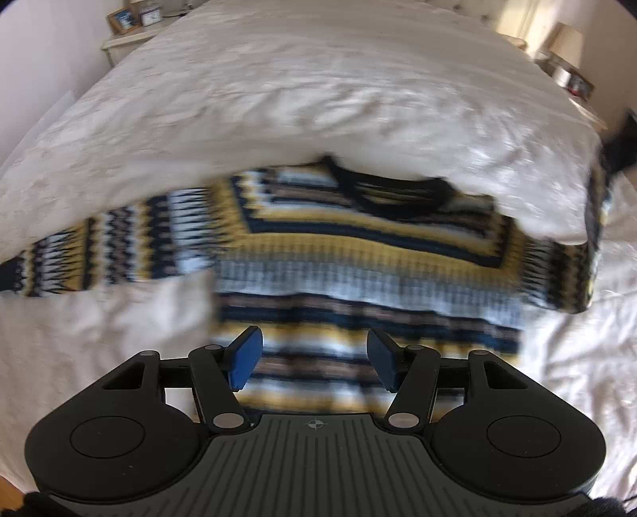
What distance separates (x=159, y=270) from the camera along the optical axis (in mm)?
331

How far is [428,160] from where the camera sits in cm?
45.5

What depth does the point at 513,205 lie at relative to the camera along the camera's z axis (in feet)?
1.412

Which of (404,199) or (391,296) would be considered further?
(404,199)

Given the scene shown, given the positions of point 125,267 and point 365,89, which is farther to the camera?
point 365,89

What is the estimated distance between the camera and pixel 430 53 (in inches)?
29.34

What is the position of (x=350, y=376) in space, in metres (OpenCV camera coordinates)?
(0.035, 0.111, 0.287)

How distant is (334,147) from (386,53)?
1.785 feet

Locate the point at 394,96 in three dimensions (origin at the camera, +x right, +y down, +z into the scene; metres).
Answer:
(0.173, -0.379, 0.562)

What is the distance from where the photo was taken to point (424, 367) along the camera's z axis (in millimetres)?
86

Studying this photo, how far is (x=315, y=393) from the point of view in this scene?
27.7 cm

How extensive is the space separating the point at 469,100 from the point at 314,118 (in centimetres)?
45.2

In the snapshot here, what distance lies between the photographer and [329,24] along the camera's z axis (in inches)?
31.83

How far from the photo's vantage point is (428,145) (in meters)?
0.477

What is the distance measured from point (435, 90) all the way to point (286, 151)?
0.470 metres

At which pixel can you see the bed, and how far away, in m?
(318, 99), 0.534 m

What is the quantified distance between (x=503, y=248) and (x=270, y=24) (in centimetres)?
103.8

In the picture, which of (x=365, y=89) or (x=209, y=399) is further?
(x=365, y=89)
